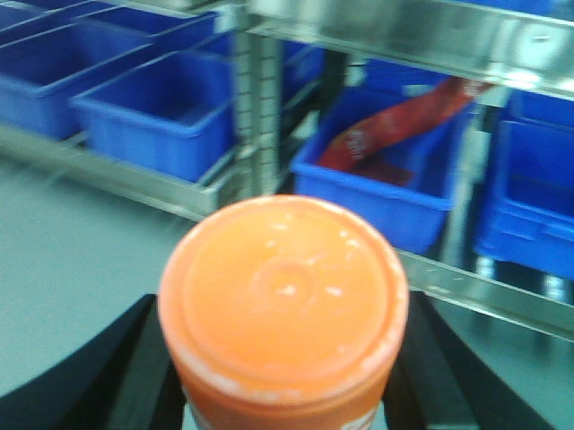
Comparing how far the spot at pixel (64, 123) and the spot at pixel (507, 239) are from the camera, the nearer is the spot at pixel (507, 239).
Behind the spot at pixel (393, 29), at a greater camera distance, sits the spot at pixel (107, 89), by 0.602 meters.
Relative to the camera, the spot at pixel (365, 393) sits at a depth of 0.081 meters.
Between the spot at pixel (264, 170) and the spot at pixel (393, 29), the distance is 0.573 meters.
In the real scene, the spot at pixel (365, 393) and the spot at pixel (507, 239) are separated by 1.085 meters, point to point.
